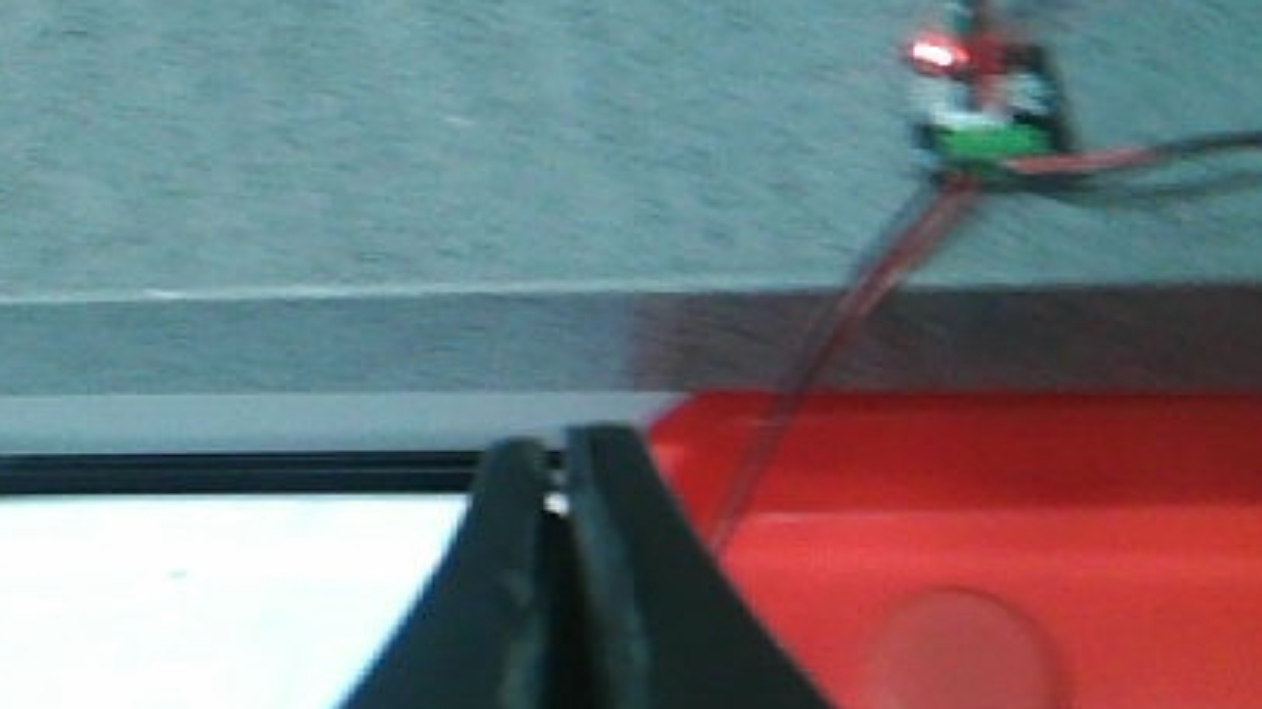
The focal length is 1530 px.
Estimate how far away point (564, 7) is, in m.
0.444
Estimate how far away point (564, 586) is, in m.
0.093
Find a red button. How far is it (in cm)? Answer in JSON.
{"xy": [965, 670], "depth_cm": 29.5}
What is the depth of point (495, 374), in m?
0.387
